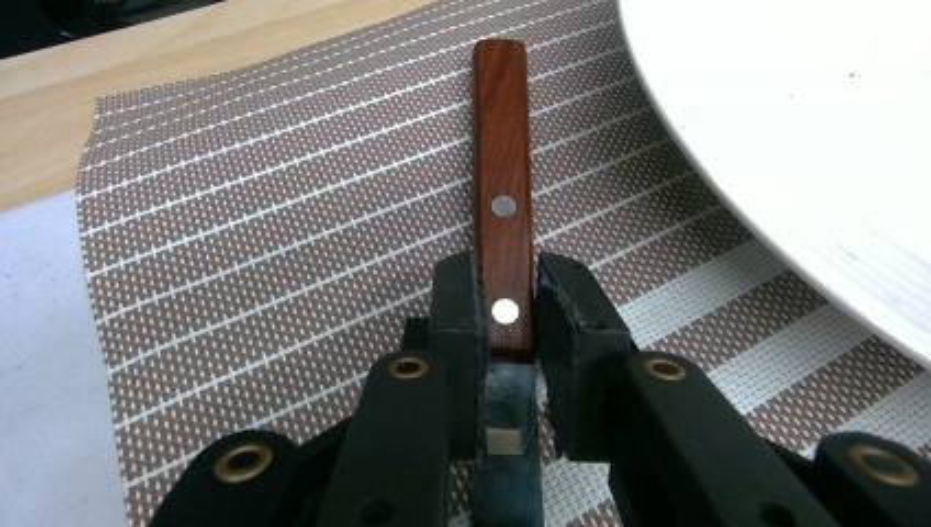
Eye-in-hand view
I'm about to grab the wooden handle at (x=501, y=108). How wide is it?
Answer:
1.1 centimetres
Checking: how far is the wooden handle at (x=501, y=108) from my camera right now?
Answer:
11.8 centimetres
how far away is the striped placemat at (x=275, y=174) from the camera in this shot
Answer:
12.9 centimetres
